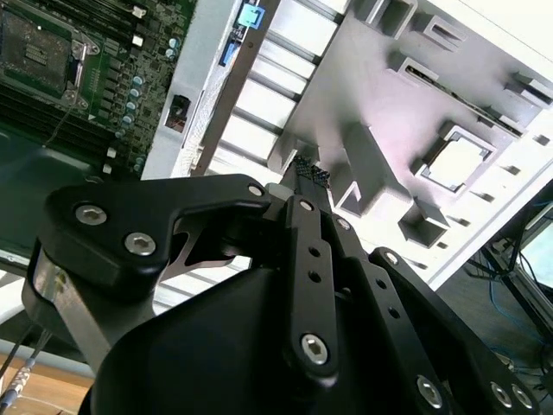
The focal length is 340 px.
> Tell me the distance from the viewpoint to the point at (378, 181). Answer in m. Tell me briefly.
The point at (378, 181) is at a depth of 0.240 meters.
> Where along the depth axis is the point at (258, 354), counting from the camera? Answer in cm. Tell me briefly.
The depth of the point at (258, 354) is 6.6 centimeters.
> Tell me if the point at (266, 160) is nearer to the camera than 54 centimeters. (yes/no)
Yes
